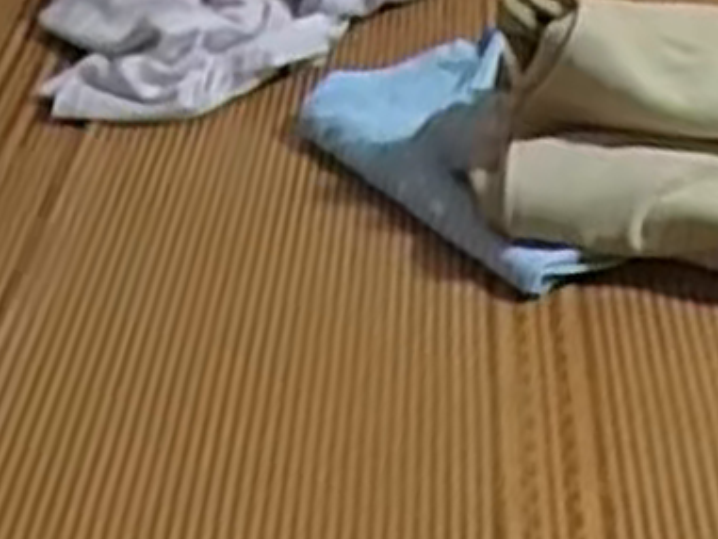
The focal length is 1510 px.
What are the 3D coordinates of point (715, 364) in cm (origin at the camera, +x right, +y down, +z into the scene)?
(16.6, 4.4, 69.4)

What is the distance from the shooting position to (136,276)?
820 mm

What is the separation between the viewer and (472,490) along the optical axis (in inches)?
25.39

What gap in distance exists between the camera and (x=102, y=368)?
0.748 metres

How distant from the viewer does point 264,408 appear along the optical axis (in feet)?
2.331

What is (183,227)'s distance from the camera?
861 mm

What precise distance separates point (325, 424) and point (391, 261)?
0.130m

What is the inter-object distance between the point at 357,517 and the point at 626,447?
0.400 ft

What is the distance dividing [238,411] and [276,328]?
6.5 cm

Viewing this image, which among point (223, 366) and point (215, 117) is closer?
point (223, 366)

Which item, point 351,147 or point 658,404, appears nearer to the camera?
point 658,404

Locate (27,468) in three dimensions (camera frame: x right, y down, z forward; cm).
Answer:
(-14.7, 8.8, 69.1)

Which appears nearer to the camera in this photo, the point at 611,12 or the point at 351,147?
the point at 611,12

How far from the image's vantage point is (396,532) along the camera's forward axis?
630 mm

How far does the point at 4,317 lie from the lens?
78.3 centimetres

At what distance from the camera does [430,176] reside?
31.84 inches

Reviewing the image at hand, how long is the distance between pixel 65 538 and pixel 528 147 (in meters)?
0.291

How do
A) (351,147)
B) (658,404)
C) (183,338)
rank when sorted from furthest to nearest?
(351,147) > (183,338) > (658,404)

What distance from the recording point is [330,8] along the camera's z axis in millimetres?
1003

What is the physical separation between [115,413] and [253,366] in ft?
0.224

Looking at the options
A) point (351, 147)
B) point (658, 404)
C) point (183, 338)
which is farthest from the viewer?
point (351, 147)

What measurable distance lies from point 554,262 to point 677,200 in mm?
68

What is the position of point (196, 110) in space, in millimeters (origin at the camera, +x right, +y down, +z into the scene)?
(-100, -99, 943)
